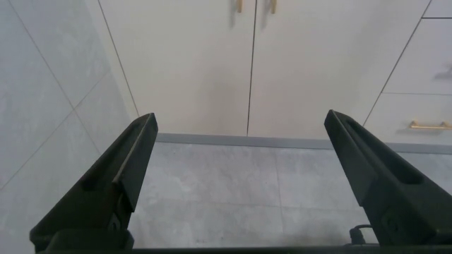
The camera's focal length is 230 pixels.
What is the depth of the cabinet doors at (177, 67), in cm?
69.5
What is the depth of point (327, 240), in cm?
70.3
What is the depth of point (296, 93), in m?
0.735
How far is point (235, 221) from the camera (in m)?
0.745
